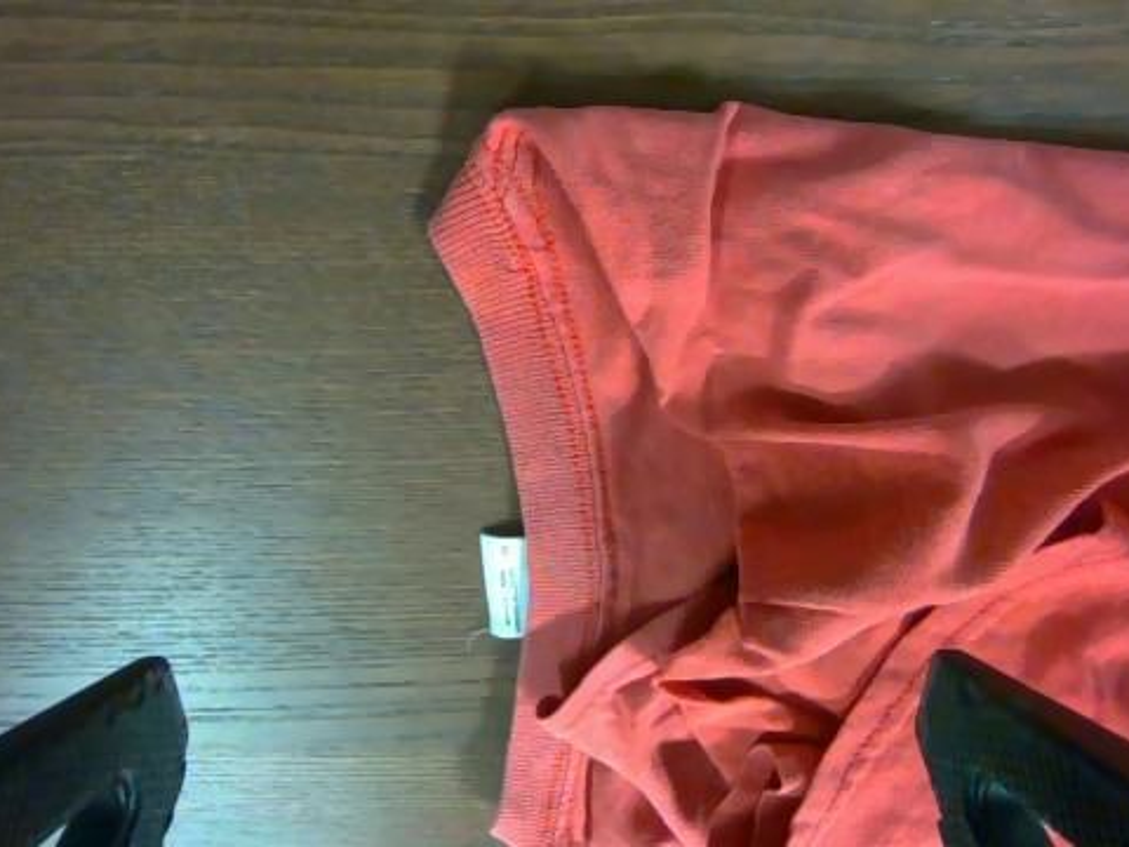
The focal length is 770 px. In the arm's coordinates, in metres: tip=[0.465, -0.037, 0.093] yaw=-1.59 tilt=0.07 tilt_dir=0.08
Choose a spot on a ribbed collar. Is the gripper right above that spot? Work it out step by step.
Ribbed collar: pixel (544, 403)
Going straight down, the gripper lands at: (557, 413)
Gap right in the image ≈ -0.003 m
Gap up in the image ≈ 0.002 m
Image right, in the arm's axes = (cos(yaw), sin(yaw)) = (cos(-1.59), sin(-1.59)) = (-0.019, -1.000)
Image up, in the arm's axes = (-sin(yaw), cos(yaw)) = (1.000, -0.019)
Move = gap right * image right + gap up * image up = -0.003 * (-0.019, -1.000) + 0.002 * (1.000, -0.019) = (0.002, 0.003) m
New position = tip + move = (0.465, -0.037) + (0.002, 0.003) = (0.467, -0.034) m
Length of the move = sqrt(0.002^2 + 0.003^2) = 0.004 m
Lined up (within 0.02 m)? 0.004 < 0.02, so yes
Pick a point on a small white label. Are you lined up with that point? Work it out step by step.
Small white label: pixel (504, 577)
Going straight down, the gripper lands at: (557, 413)
Gap right in the image ≈ -0.013 m
Gap up in the image ≈ -0.049 m
Image right, in the arm's axes = (cos(yaw), sin(yaw)) = (cos(-1.59), sin(-1.59)) = (-0.019, -1.000)
Image up, in the arm's axes = (-sin(yaw), cos(yaw)) = (1.000, -0.019)
Move = gap right * image right + gap up * image up = -0.013 * (-0.019, -1.000) + (-0.049) * (1.000, -0.019) = (-0.049, 0.014) m
New position = tip + move = (0.465, -0.037) + (-0.049, 0.014) = (0.416, -0.023) m
Length of the move = sqrt((-0.049)^2 + 0.014^2) = 0.051 m
Lined up (within 0.02 m)? 0.051 >= 0.02, so no
